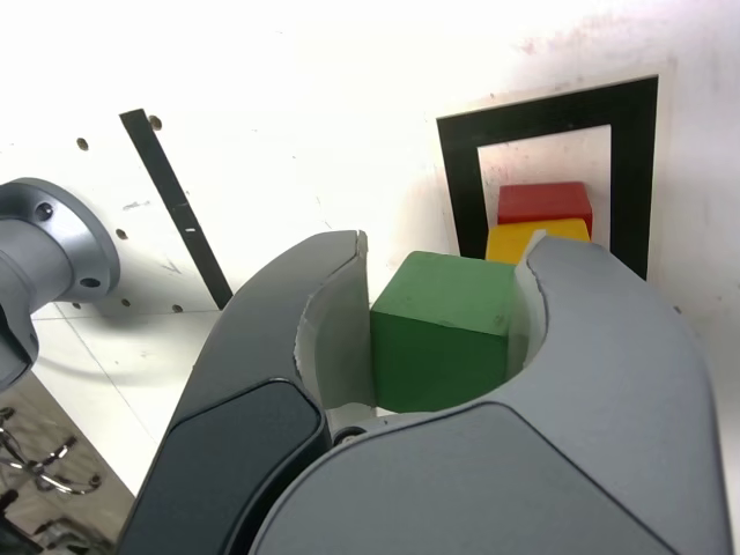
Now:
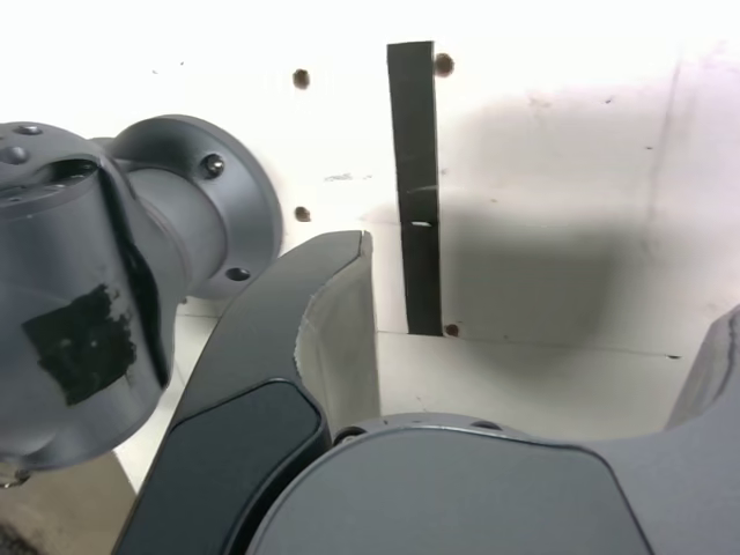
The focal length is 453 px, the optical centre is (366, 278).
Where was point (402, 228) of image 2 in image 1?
[182, 235]
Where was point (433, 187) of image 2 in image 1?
[186, 204]
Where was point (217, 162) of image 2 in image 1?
[49, 208]
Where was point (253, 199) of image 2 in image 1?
[81, 228]
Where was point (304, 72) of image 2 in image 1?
[82, 139]
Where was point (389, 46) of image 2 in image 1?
[120, 116]
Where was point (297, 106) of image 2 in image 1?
[87, 162]
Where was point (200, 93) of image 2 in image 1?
[30, 161]
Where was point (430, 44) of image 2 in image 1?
[142, 110]
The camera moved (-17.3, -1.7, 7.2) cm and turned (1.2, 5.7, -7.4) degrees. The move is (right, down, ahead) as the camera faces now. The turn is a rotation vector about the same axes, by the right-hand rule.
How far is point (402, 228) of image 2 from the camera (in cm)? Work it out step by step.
Same point in image 1: (182, 235)
Lens distortion: small
Without the rotation = (182, 235) rotated by (-1.2, -5.7, 7.4) degrees = (135, 215)
Parallax in x = 135 - 402 = -267 px
Pixels from centre = 135 - 366 = -231 px
Depth = (focal length * move right - pixels from centre * move ahead) / parallax = (453 * (-17.3) - (-231) * 7.2) / (-267) = (-7836.9 - (-1663.2)) / (-267) = -6173.7 / (-267) = 23.1 cm
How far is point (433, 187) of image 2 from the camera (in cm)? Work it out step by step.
Same point in image 1: (186, 204)
Lens distortion: small
Without the rotation = (186, 204) rotated by (-1.2, -5.7, 7.4) degrees = (144, 184)
Parallax in x = 144 - 433 = -289 px
Pixels from centre = 144 - 366 = -222 px
Depth = (focal length * move right - pixels from centre * move ahead) / parallax = (453 * (-17.3) - (-222) * 7.2) / (-289) = (-7836.9 - (-1598.4)) / (-289) = -6238.5 / (-289) = 21.6 cm
